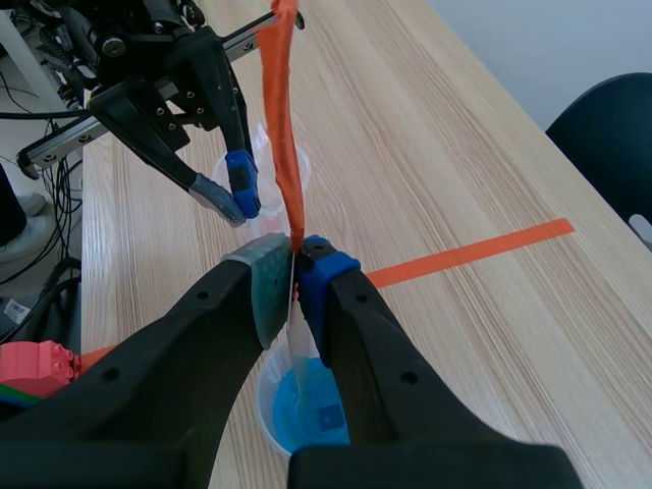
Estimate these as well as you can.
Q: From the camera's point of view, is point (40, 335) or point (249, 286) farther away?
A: point (40, 335)
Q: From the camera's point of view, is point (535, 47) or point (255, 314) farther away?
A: point (535, 47)
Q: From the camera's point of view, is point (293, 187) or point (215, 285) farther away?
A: point (293, 187)
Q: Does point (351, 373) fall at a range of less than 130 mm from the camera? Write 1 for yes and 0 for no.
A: 1
